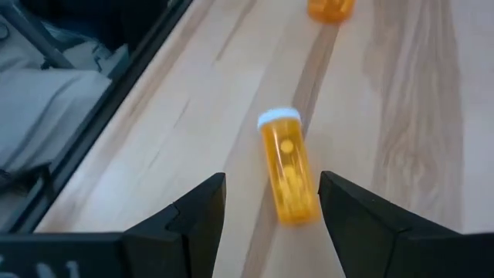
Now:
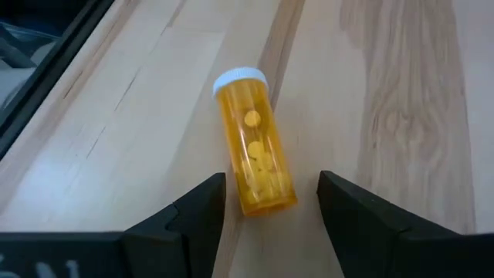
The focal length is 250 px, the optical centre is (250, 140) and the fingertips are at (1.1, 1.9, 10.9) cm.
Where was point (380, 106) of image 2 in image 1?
[392, 144]
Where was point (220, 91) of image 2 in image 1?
[264, 126]
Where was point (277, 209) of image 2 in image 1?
[304, 219]
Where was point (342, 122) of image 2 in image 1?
[359, 155]
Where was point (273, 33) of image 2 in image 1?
[305, 74]
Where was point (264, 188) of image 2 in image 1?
[294, 202]
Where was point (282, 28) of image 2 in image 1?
[314, 69]
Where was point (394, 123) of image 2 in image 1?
[401, 159]
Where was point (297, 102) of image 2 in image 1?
[323, 135]
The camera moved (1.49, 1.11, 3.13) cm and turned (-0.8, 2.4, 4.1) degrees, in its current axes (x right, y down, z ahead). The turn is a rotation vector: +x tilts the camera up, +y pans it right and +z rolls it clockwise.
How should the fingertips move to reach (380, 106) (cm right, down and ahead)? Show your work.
Same point in image 1: (392, 144)
Lens distortion: small
With the camera's turn undone = (392, 144) rotated by (0.8, -2.4, -4.1) degrees = (378, 131)
Disparity in y = 131 - 106 = 25 px
Pixels from centre = 131 - 140 = -9 px
Depth = (focal length · move down - pixels from centre · move ahead) / disparity = (250 · 1.11 - (-9) · 3.13) / 25 = (277.5 - (-28.17)) / 25 = 305.67 / 25 = 12.2 cm
Right of the camera = (x - centre x) · depth / focal length = (380 - 250) · 12.2 / 250 = 6.3 cm
Down from the camera = (y - centre y) · depth / focal length = (106 - 140) · 12.2 / 250 = -1.7 cm
Offset = (right, down, depth) - fingertips = (6.3, -1.7, 12.2) - (1.1, 1.9, 10.9) = (5.2, -3.6, 1.3) cm
Is that point where the fingertips would close? no
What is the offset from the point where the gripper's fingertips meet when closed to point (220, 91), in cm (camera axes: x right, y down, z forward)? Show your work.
Same point in image 1: (264, 126)
Lens distortion: small
With the camera's turn undone = (264, 126) rotated by (0.8, -2.4, -4.1) degrees = (252, 122)
Disparity in x = 252 - 220 = 32 px
Pixels from centre = 252 - 250 = 2 px
Depth = (focal length · move right - pixels from centre · move ahead) / disparity = (250 · 1.49 - 2 · 3.13) / 32 = (372.5 - 6.26) / 32 = 366.24 / 32 = 11.4 cm
Right of the camera = (x - centre x) · depth / focal length = (220 - 250) · 11.4 / 250 = -1.4 cm
Down from the camera = (y - centre y) · depth / focal length = (91 - 140) · 11.4 / 250 = -2.2 cm
Offset = (right, down, depth) - fingertips = (-1.4, -2.2, 11.4) - (1.1, 1.9, 10.9) = (-2.5, -4.1, 0.5) cm
Is that point where the fingertips would close? no
